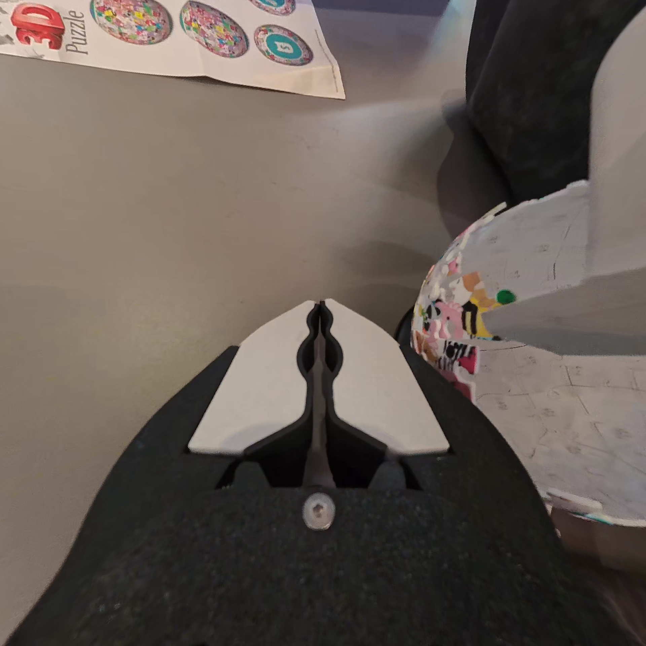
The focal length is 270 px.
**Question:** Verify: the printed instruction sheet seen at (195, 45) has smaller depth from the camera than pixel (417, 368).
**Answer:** no

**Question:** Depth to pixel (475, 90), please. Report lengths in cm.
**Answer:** Roughly 21.3 centimetres from the viewpoint.

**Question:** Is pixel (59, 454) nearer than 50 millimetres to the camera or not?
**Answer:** no

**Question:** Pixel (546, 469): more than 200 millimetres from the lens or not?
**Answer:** no

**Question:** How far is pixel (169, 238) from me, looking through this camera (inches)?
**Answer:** 5.7 inches, roughly.

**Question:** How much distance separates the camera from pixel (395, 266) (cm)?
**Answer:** 18.8 centimetres.

